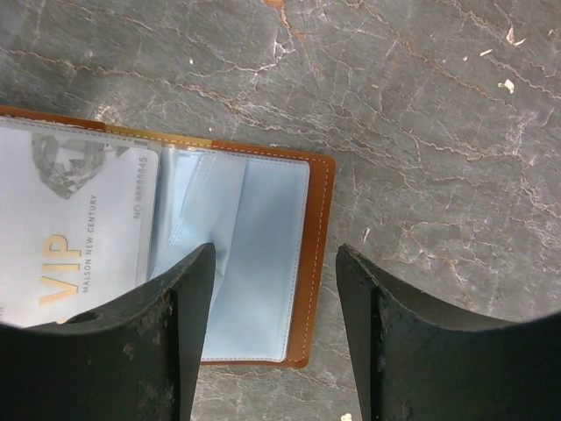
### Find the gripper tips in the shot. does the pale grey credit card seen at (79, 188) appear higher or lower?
In the shot, the pale grey credit card seen at (79, 188) appears higher than the gripper tips.

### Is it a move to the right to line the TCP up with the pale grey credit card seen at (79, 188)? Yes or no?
no

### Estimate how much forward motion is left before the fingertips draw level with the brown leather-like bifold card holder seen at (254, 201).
About 0.022m, forward only.

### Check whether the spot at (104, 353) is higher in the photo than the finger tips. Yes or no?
No.

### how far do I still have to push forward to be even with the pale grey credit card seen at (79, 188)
Roughly 0.009m.

